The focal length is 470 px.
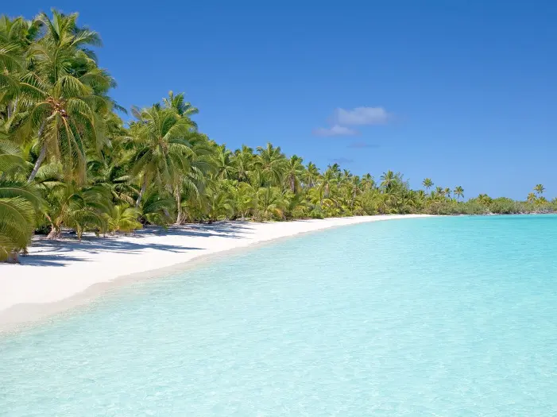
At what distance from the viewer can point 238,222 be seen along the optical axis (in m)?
43.3

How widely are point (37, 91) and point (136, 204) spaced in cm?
1105

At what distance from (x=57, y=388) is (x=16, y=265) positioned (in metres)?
8.64

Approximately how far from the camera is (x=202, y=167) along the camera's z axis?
30234 mm

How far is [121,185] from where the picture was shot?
2580cm

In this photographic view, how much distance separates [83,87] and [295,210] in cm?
3742

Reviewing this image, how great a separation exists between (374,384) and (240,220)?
4263 centimetres

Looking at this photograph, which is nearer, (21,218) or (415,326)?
(415,326)

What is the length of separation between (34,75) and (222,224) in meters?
24.5

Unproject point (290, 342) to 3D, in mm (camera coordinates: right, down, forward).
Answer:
(183, 2067, 7160)

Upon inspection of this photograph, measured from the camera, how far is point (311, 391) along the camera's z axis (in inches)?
206

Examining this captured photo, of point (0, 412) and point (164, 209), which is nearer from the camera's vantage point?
point (0, 412)

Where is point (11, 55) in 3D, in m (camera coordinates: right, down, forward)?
(-6.85, -3.92, 11.94)

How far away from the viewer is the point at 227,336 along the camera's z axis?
7.43 metres

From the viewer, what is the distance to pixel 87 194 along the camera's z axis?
1841 cm

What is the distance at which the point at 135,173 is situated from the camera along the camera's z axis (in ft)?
82.7

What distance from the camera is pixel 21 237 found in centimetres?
1179

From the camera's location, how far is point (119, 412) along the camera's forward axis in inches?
181

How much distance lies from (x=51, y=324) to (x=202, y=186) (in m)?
22.8

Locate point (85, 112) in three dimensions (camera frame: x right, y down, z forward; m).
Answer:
(-6.70, -3.34, 16.14)

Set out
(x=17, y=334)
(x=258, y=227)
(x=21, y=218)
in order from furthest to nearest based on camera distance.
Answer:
(x=258, y=227) > (x=21, y=218) > (x=17, y=334)

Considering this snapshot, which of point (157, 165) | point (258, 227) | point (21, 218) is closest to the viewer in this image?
point (21, 218)
